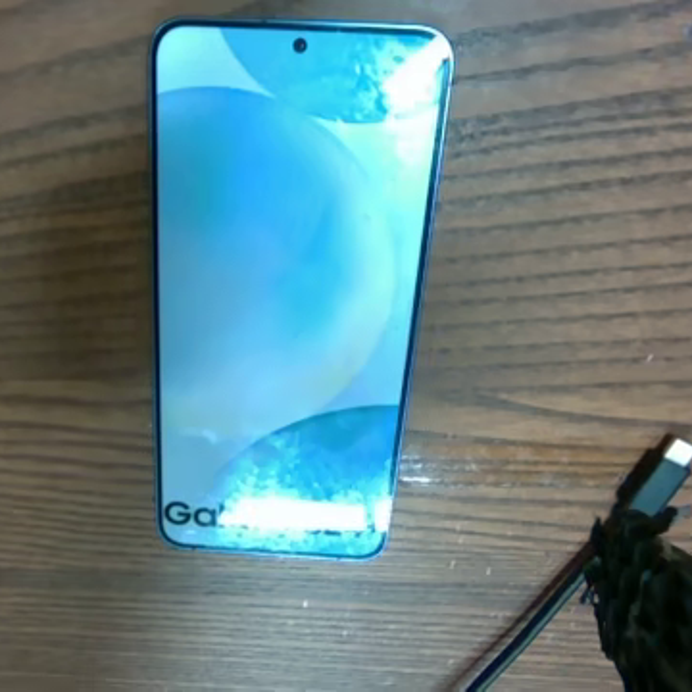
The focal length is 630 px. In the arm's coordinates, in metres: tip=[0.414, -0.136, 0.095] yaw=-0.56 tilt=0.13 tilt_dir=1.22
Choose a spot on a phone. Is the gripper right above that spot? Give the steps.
Phone: at (298, 289)
Going straight down, the gripper lands at: (267, 360)
Error right in the image ≈ 0.008 m
Error up in the image ≈ 0.021 m
Image right, in the arm's axes = (cos(yaw), sin(yaw)) = (cos(-0.56), sin(-0.56)) = (0.847, -0.531)
Image up, in the arm's axes = (-sin(yaw), cos(yaw)) = (0.531, 0.847)
Move = error right * image right + error up * image up = 0.008 * (0.847, -0.531) + 0.021 * (0.531, 0.847) = (0.018, 0.014) m
Goal = tip + move = (0.414, -0.136) + (0.018, 0.014) = (0.432, -0.122) m
Distance to move = sqrt(0.018^2 + 0.014^2) = 0.023 m
Lined up (within 0.02 m)? 0.023 >= 0.02, so no
